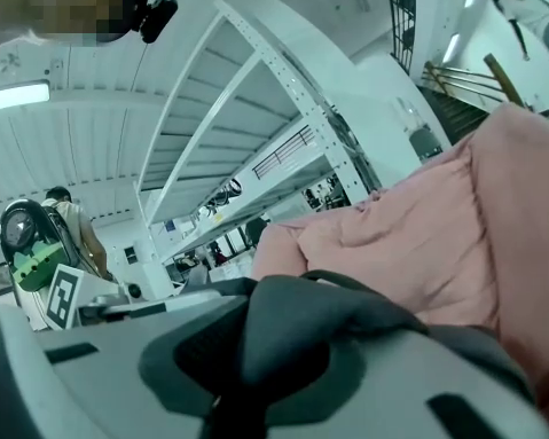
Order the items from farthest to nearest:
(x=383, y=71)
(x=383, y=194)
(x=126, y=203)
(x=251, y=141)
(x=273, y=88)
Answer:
(x=126, y=203), (x=383, y=71), (x=251, y=141), (x=273, y=88), (x=383, y=194)

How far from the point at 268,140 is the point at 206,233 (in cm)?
78.7

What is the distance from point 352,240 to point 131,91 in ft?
8.17

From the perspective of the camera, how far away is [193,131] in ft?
4.10

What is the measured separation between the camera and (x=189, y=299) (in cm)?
11.2

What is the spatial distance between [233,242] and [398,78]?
6.49 m

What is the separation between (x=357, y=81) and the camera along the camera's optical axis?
674 mm

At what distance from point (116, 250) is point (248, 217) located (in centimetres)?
421.7

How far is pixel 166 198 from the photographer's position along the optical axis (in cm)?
123.7

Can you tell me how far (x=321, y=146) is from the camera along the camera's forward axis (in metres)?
0.46

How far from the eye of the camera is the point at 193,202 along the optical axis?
5.521 feet

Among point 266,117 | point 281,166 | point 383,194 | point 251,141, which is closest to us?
point 383,194

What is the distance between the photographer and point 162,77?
1.37 m

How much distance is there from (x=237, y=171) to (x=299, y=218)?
1130 mm

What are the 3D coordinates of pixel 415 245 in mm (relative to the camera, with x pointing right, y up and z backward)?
(212, -41, -224)

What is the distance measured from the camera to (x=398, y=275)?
0.24 m

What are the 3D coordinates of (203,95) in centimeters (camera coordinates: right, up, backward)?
(-47.2, 84.4, -95.7)

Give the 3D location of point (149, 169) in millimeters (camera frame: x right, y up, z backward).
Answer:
(-1177, 472, -1358)

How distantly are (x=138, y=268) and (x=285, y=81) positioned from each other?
4.96 metres

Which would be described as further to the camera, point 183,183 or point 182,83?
point 183,183

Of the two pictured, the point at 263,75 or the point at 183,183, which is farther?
the point at 183,183

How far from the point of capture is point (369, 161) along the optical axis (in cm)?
76.5
